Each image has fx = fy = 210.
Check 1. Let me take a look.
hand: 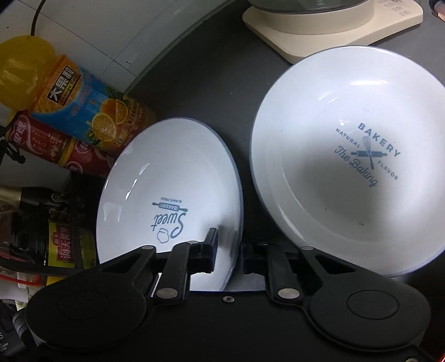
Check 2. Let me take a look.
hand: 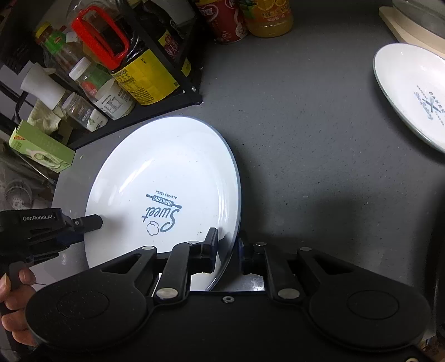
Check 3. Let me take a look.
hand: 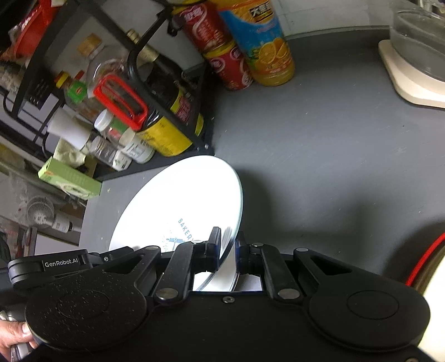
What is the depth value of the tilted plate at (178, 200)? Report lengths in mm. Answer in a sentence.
It's about 193 millimetres away.
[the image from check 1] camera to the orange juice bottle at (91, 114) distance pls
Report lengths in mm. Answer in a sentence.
It's 177 millimetres away.
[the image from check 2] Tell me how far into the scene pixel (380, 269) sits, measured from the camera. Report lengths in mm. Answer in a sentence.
I'd say 125 millimetres.
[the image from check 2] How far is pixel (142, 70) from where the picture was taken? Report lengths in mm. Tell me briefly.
208 millimetres or so.
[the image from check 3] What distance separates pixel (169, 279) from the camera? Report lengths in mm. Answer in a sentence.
I'd say 64 millimetres.
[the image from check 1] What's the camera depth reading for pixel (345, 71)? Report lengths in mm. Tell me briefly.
Roughly 130 millimetres from the viewpoint.
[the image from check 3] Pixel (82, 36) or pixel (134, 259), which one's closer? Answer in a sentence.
Pixel (134, 259) is nearer the lens.
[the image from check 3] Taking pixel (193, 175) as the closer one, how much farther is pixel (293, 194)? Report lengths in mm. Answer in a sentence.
I'd say 57 millimetres.
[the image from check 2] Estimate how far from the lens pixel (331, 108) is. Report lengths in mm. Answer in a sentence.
The depth is 191 millimetres.
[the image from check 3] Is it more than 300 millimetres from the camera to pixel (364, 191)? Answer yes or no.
No.
